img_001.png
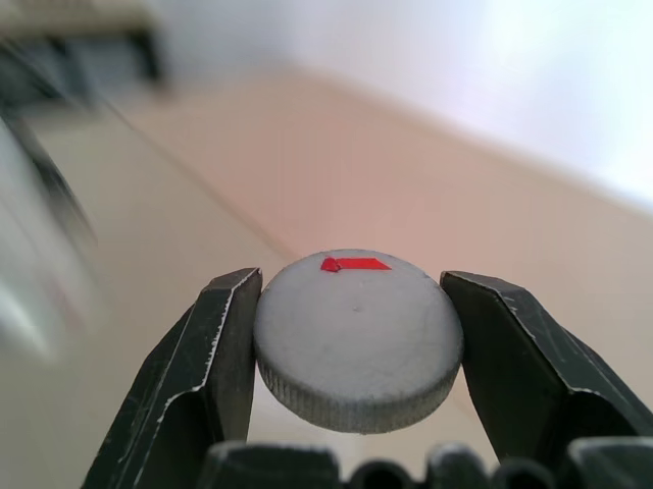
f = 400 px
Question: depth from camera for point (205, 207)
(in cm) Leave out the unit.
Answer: 44.7

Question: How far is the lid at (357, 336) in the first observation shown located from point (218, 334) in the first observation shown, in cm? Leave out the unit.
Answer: 2.9

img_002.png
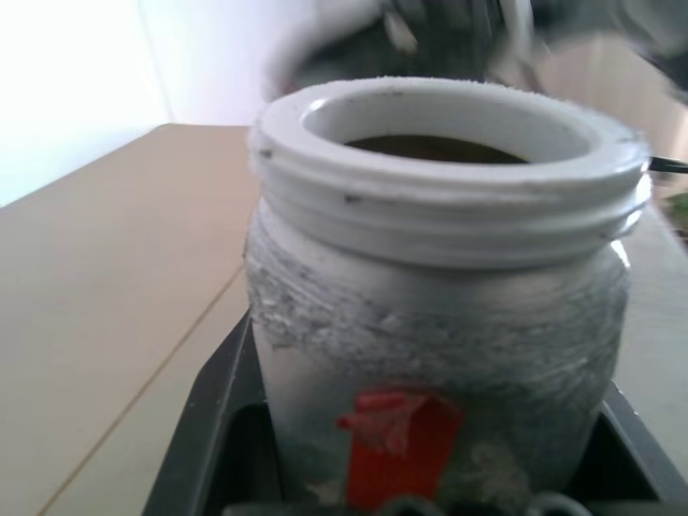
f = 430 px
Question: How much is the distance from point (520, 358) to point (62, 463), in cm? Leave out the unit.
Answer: 29.5

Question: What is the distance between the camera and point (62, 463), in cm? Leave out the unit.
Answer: 25.1

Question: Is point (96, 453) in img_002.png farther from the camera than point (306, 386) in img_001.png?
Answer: yes

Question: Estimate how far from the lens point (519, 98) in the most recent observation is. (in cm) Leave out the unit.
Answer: 6.0

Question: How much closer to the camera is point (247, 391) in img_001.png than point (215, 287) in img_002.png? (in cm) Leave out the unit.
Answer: 30.2

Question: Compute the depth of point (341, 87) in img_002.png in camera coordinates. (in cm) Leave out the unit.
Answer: 6.1

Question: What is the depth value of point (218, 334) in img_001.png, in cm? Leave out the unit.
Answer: 6.6

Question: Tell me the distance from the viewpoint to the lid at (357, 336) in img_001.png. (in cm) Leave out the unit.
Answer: 8.3

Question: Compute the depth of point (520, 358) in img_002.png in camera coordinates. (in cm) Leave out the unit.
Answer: 5.6

